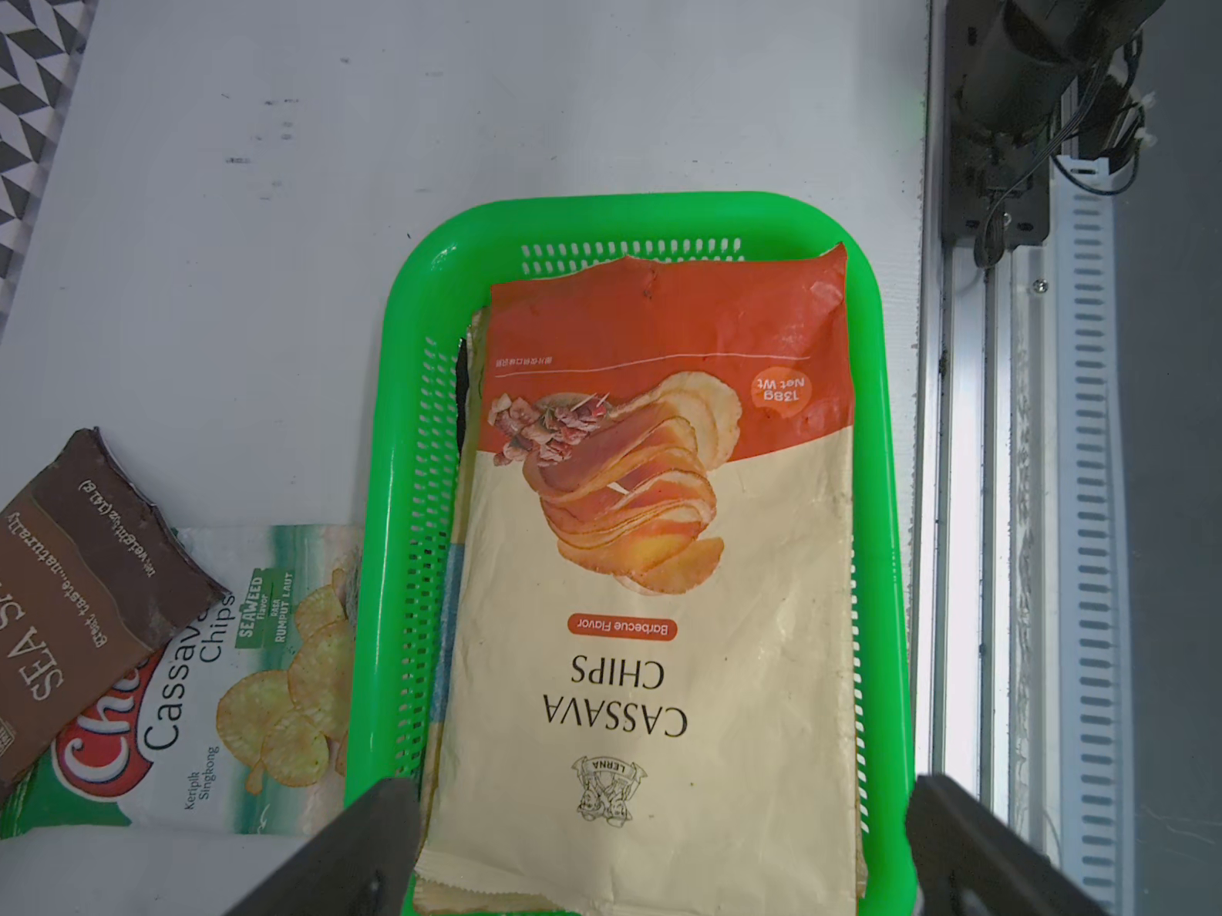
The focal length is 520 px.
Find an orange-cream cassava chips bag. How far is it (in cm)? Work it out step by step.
Position in the image: (646, 756)
Edge pixels: (462, 590), (850, 586)
Size in the image = √((850 - 462)² + (590 - 586)²) = 388 px
Physical size ≈ 19.8 cm
Distance = focal length · physical size / size in the image = 520 · 19.8 / 388 = 26.5 cm
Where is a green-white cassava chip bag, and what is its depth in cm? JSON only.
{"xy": [209, 746], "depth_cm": 34.4}
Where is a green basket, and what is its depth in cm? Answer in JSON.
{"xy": [527, 239], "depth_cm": 30.2}
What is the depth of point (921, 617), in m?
0.339
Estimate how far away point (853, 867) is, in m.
0.237
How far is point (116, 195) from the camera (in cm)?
42.7
